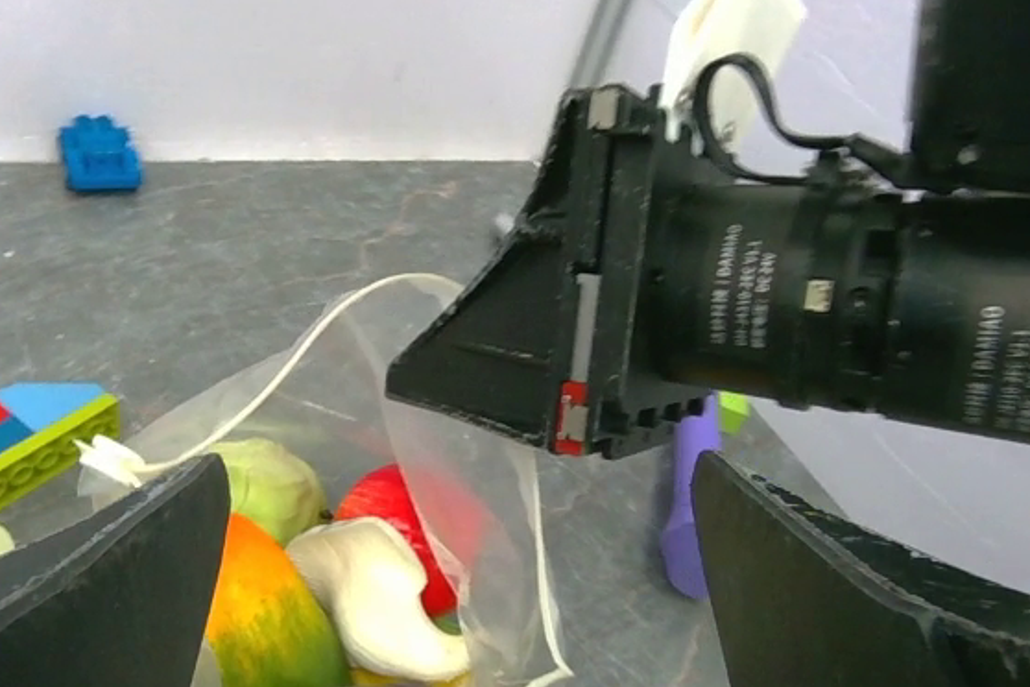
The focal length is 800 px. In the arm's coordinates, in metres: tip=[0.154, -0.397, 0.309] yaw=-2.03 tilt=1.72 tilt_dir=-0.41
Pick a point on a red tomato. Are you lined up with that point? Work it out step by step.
Red tomato: pixel (381, 497)
Where the gripper would land if lowered straight down: below the picture
Gap right in the picture ≈ 0.013 m
Gap up in the picture ≈ 0.140 m
Picture right, in the arm's axes = (cos(yaw), sin(yaw)) = (cos(-2.03), sin(-2.03)) = (-0.443, -0.896)
Picture up, in the arm's axes = (-sin(yaw), cos(yaw)) = (0.896, -0.443)
Move = gap right * picture right + gap up * picture up = 0.013 * (-0.443, -0.896) + 0.140 * (0.896, -0.443) = (0.120, -0.074) m
New position = tip + move = (0.154, -0.397) + (0.120, -0.074) = (0.274, -0.471) m
Length of the move = sqrt(0.120^2 + (-0.074)^2) = 0.141 m
Lined up (within 0.02 m)? 0.141 >= 0.02, so no
